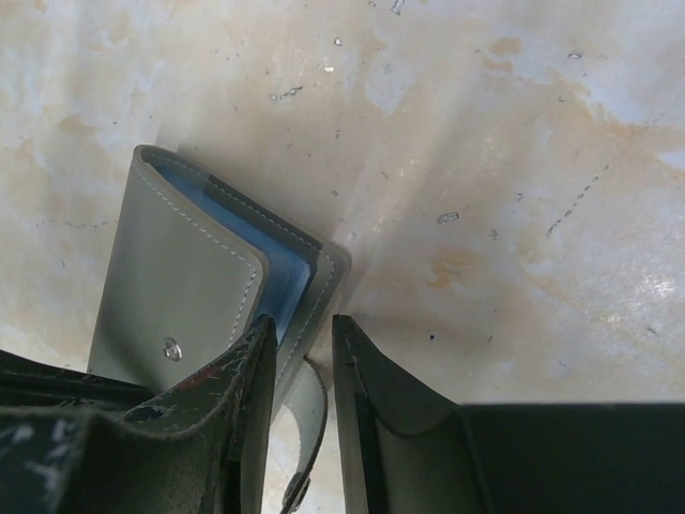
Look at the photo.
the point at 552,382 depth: 132 mm
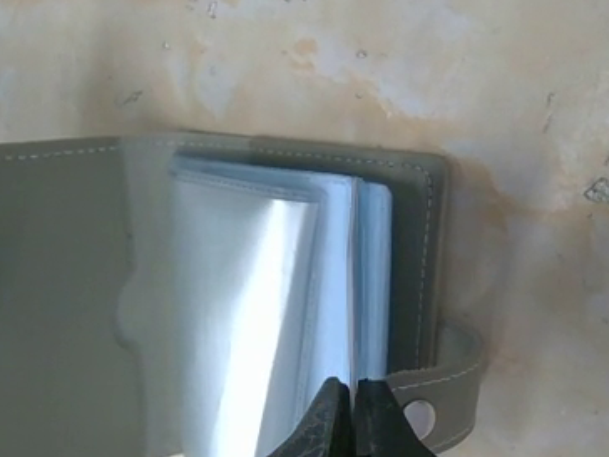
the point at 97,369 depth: 217 mm
